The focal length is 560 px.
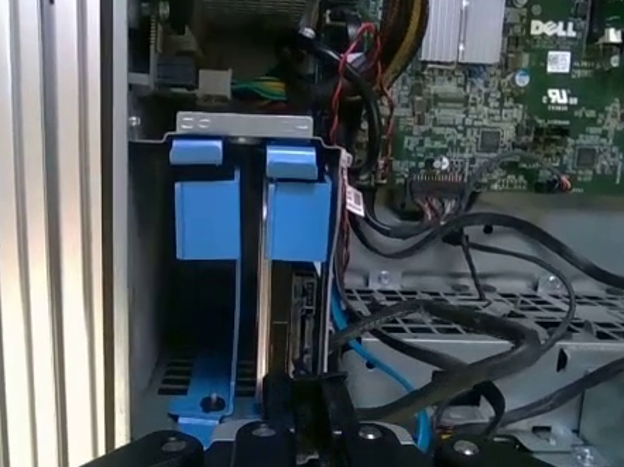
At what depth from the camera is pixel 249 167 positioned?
0.189 metres

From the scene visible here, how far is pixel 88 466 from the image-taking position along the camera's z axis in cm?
9.5

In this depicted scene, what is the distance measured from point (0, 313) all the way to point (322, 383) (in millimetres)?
271

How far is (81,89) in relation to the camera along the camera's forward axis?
0.322 meters

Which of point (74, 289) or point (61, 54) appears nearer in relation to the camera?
point (61, 54)

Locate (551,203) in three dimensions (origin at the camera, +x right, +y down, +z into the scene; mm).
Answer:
(143, -18, 350)

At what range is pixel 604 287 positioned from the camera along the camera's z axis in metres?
0.350

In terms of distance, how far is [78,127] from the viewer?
1.065 ft

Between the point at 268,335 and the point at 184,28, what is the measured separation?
11.5 centimetres

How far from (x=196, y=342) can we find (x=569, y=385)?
0.180 metres

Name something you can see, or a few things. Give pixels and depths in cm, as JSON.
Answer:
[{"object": "disk", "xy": [301, 318], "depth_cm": 19.5}]

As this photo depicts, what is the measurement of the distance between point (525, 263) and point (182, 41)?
0.249 metres

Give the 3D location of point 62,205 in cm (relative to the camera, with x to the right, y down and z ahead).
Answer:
(-15.3, -1.7, 32.9)

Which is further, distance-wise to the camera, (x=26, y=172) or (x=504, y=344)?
(x=26, y=172)

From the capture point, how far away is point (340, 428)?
0.118 m

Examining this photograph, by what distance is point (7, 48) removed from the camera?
12.22 inches

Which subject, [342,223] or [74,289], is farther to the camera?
[74,289]

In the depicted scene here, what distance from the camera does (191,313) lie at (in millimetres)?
324
